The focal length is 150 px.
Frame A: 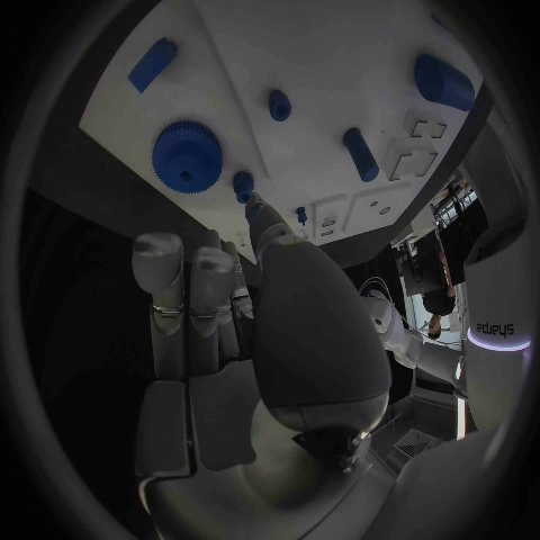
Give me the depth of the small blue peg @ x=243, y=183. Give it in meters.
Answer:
0.139 m or so.
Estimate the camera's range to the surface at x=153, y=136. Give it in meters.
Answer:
0.084 m, roughly.
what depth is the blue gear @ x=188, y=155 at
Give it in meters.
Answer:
Depth: 0.092 m.
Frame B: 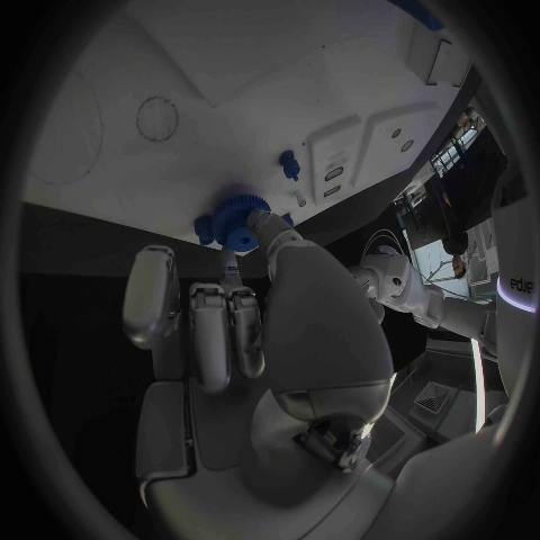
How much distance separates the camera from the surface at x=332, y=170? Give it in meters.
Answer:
Roughly 0.143 m from the viewpoint.
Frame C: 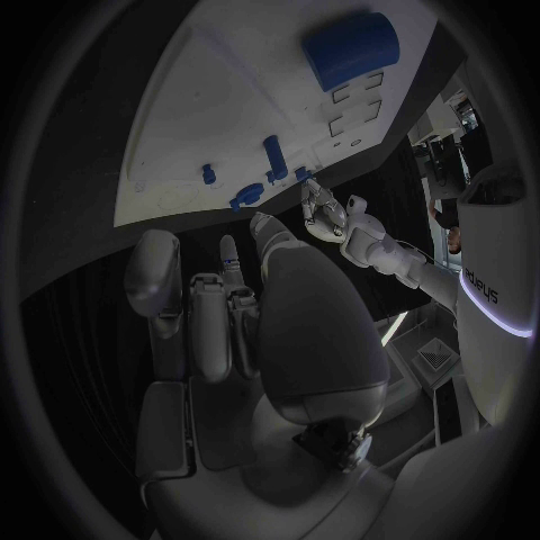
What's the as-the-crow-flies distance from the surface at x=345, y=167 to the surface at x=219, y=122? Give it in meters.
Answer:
Best guess: 0.455 m.
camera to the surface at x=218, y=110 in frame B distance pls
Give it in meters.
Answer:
0.064 m from the camera.
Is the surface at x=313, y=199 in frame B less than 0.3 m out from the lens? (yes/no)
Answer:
yes
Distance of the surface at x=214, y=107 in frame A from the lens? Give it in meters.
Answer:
I'd estimate 0.082 m.
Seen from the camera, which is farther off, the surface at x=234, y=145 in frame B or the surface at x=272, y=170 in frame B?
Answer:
The surface at x=272, y=170 in frame B is the farther one.
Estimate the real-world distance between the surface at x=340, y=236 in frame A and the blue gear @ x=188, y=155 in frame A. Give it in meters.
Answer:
I get 0.327 m.
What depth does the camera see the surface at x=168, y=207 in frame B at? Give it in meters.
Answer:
0.111 m or so.
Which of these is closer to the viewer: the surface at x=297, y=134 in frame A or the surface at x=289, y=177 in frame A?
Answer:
It's the surface at x=297, y=134 in frame A.
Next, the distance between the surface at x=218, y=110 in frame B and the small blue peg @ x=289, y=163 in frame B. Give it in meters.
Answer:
I'd say 0.067 m.
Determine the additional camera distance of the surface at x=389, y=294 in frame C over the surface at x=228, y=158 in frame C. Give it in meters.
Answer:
The gap is 0.965 m.
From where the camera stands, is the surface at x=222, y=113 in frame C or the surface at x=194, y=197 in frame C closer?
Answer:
The surface at x=222, y=113 in frame C is the nearer one.
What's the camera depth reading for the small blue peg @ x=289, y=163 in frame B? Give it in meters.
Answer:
I'd say 0.113 m.
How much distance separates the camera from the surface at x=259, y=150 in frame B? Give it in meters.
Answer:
About 0.102 m.
